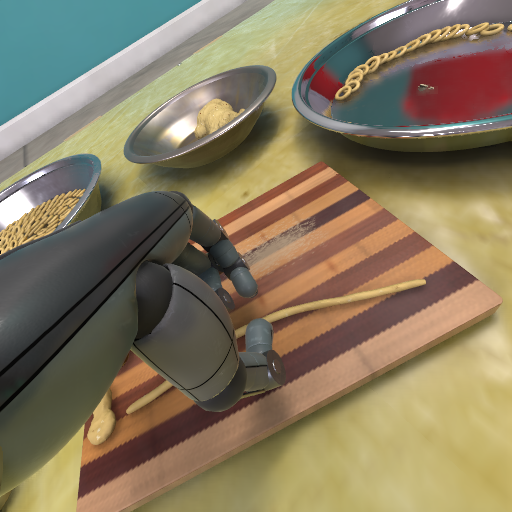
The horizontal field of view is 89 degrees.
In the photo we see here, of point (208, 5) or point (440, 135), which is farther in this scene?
point (208, 5)

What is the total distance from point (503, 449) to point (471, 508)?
0.035 metres

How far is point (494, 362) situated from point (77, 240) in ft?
0.748

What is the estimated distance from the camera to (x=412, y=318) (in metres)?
0.177

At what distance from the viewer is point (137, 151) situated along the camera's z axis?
46.7cm

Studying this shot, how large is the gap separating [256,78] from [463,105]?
0.333m

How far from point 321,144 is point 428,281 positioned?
0.251m

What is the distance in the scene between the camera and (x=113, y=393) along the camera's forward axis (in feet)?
0.738

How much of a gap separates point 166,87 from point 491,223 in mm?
1026

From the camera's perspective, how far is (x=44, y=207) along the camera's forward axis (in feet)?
1.924

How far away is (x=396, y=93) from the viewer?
37.1 cm

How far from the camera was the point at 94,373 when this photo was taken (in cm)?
6.1

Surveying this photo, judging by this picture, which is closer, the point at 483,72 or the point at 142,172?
the point at 483,72

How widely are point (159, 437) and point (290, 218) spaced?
0.221 m

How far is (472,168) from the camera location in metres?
0.255

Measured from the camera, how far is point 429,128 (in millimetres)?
228

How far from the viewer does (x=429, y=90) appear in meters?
0.348

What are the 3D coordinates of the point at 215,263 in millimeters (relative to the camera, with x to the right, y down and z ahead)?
(-30, 6, 193)

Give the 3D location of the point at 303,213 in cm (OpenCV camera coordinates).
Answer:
(5.0, -4.5, 27.4)

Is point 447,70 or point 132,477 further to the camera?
point 447,70

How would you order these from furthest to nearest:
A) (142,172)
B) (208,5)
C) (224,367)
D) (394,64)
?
(208,5) → (142,172) → (394,64) → (224,367)

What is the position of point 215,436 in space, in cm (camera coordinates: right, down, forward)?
(-2.7, 12.2, 17.6)

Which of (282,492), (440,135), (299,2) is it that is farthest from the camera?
(299,2)
